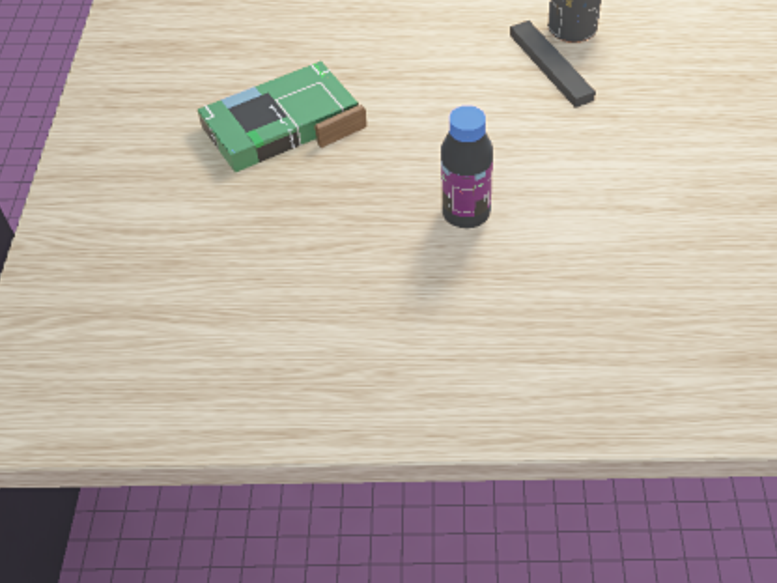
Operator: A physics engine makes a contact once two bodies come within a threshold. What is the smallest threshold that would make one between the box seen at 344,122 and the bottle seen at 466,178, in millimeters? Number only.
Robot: 123
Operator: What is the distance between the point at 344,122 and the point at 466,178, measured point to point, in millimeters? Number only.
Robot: 169
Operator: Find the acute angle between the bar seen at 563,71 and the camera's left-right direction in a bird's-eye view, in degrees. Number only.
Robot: 64
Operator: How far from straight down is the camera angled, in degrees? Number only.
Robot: 39
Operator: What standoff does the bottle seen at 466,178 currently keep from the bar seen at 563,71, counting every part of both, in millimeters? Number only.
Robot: 154
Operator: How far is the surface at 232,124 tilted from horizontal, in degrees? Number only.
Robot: 0
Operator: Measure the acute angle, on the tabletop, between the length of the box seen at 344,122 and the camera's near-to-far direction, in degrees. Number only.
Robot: 61
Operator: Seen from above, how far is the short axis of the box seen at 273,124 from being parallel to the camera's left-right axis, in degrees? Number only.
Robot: 63
